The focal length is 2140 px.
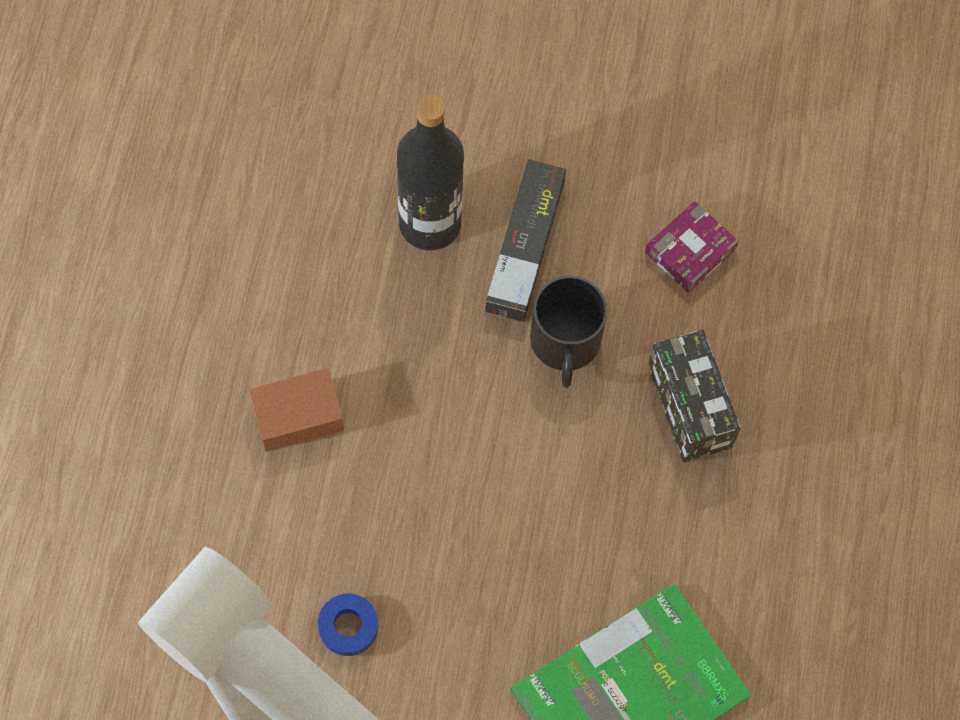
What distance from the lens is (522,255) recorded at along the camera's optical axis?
2.540m

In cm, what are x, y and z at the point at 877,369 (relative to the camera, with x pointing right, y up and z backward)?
(47.2, -1.1, -254.0)

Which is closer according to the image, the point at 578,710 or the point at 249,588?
the point at 249,588

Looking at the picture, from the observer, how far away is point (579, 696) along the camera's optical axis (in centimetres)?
238.2

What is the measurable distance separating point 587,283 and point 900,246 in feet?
1.336

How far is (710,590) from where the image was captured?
244.0cm

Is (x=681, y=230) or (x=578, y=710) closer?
(x=578, y=710)

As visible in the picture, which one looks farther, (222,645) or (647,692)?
(647,692)

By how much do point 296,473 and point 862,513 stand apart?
0.657m

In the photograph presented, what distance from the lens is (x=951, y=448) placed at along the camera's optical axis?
2507 mm

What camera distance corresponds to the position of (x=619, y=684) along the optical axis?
238.8 centimetres

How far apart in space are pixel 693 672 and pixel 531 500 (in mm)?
271

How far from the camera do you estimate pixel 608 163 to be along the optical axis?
2626 mm

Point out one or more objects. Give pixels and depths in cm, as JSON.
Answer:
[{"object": "box", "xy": [691, 246], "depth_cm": 256.1}]

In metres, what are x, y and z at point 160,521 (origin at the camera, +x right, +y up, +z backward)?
(-0.366, -0.185, -2.454)

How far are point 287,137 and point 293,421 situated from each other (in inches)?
15.21

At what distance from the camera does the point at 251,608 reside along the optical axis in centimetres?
161.6

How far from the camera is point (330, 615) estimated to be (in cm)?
240.0
